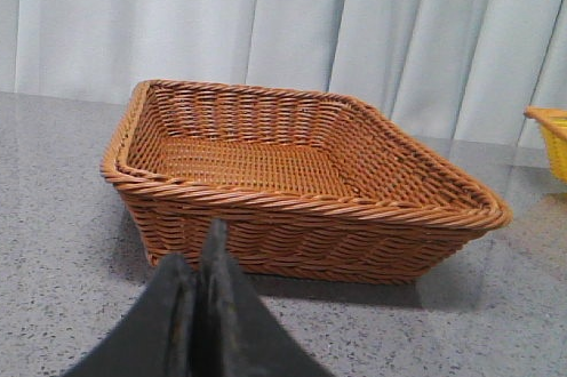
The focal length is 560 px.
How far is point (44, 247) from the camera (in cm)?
35.8
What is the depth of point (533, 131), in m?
0.80
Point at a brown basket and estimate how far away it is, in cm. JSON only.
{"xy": [302, 213], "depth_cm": 30.2}
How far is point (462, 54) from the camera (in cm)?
78.1
